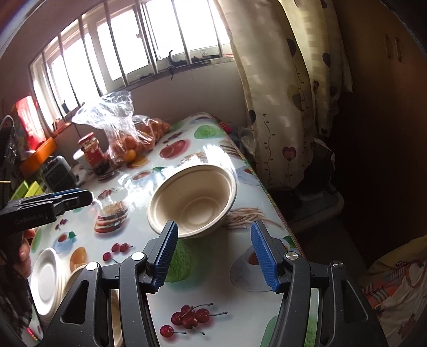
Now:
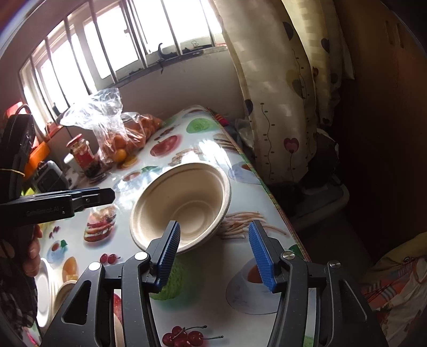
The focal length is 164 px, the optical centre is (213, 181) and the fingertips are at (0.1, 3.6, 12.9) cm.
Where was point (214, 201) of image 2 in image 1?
[221, 197]
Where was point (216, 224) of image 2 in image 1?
[221, 217]
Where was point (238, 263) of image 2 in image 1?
[241, 248]
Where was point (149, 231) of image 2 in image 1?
[163, 221]
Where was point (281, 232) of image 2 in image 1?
[276, 225]
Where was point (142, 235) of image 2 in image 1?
[158, 223]
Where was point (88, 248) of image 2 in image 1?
[99, 238]
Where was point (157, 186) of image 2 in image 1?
[170, 183]
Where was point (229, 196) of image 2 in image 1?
[234, 194]
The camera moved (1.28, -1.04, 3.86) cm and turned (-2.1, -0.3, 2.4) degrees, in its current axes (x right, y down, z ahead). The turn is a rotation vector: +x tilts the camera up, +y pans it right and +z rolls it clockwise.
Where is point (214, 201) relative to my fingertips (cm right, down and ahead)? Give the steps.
Match in image 1: (221, 197)
Lens distortion: small
Corrected for the turn = (221, 197) rotated by (2.1, 0.3, -2.4) degrees = (222, 191)
Disparity in y = 191 - 201 = -10 px
Pixels from centre = 191 - 181 = 10 px
Depth = (focal length * move down - pixels from centre * move ahead) / disparity = (164 * (-1.04) - 10 * 3.86) / (-10) = (-170.56 - 38.6) / (-10) = -209.16 / (-10) = 20.9 cm
Right of the camera = (x - centre x) * depth / focal length = (214 - 213) * 20.9 / 164 = 0.1 cm
Down from the camera = (y - centre y) * depth / focal length = (201 - 181) * 20.9 / 164 = 2.5 cm
Offset = (right, down, depth) - fingertips = (0.1, 2.5, 20.9) - (0.1, 3.6, 12.9) = (0.0, -1.1, 8.0) cm
Would the fingertips close on that exact spot? no
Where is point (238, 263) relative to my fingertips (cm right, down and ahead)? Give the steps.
Match in image 1: (241, 248)
Lens distortion: too large to triangulate
Depth: about 15.9 cm
Right of the camera: about 2.8 cm
Down from the camera: about 8.8 cm
Offset = (right, down, depth) - fingertips = (2.8, 8.8, 15.9) - (0.1, 3.6, 12.9) = (2.7, 5.2, 3.0) cm
Would the fingertips close on that exact spot? no
